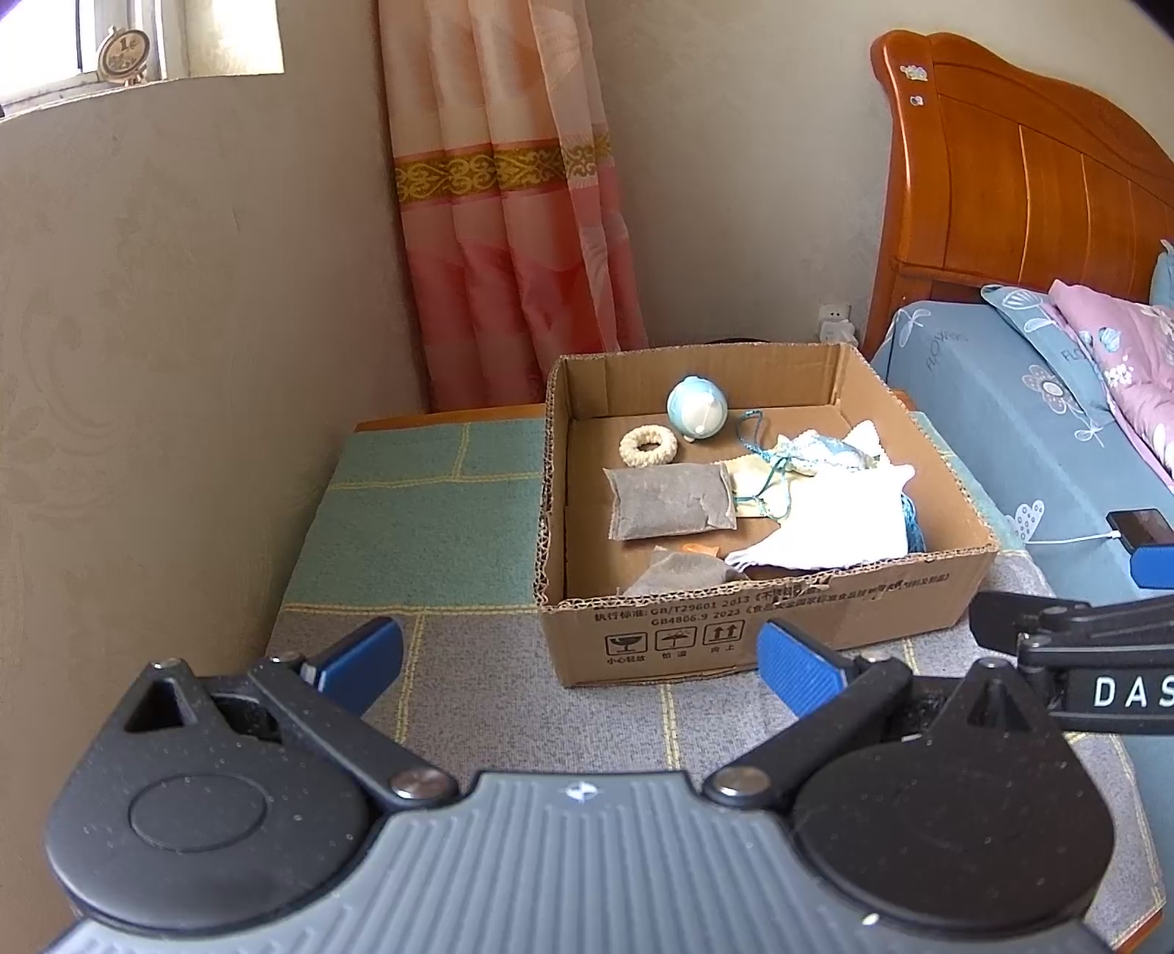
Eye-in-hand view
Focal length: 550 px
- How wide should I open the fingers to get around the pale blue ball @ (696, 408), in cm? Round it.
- 5 cm.
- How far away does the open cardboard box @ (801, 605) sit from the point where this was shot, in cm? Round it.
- 24 cm.
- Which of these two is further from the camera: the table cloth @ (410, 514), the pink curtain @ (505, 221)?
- The pink curtain.
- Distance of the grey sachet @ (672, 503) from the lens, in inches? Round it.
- 13 in.
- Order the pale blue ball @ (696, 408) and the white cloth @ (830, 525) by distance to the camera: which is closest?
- The white cloth.
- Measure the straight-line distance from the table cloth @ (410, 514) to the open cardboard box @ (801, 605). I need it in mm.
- 282 mm.
